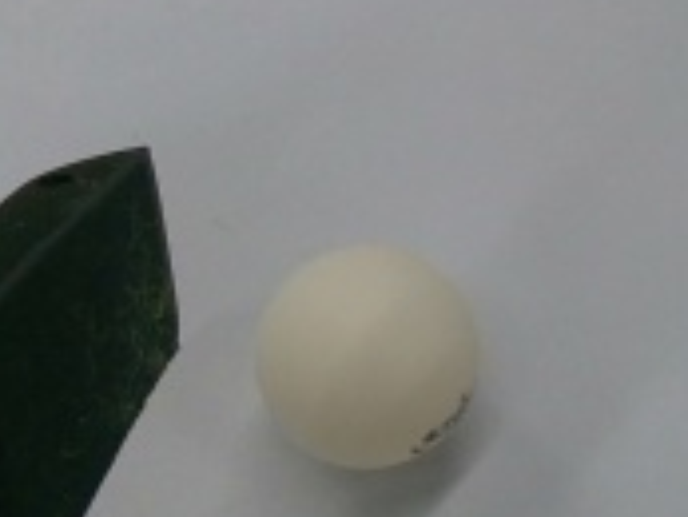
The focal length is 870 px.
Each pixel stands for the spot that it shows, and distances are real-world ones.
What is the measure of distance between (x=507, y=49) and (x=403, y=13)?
0.03 meters

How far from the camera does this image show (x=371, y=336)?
14.2 cm

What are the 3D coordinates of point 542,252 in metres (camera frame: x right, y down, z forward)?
(0.044, -0.001, 0.188)

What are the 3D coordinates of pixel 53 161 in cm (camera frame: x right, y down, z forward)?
(-6.5, -2.2, 21.1)

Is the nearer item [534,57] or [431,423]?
[431,423]

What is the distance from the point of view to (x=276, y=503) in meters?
0.16

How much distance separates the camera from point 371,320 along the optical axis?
0.14 meters

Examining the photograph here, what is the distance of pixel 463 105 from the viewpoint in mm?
212

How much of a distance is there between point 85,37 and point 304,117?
6.2 centimetres

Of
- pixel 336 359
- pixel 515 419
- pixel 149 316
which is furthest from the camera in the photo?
pixel 515 419

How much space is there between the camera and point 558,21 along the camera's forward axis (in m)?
0.23

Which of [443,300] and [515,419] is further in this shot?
[515,419]

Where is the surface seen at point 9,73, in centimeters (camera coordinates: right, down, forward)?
(-8.0, -4.5, 22.6)

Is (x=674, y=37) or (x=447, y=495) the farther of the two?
(x=674, y=37)

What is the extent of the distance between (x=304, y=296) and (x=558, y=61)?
0.356 ft

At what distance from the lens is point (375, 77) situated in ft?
0.71

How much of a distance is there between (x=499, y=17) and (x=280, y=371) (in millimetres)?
125

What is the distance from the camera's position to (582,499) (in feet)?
0.52

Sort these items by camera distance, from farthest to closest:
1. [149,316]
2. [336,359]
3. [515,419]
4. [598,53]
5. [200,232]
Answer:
[598,53] → [200,232] → [515,419] → [336,359] → [149,316]

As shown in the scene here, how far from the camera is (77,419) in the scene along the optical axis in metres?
0.08

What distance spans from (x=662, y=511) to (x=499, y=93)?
10.8 centimetres

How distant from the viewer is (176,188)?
0.668 ft

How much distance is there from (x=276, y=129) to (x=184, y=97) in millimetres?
25
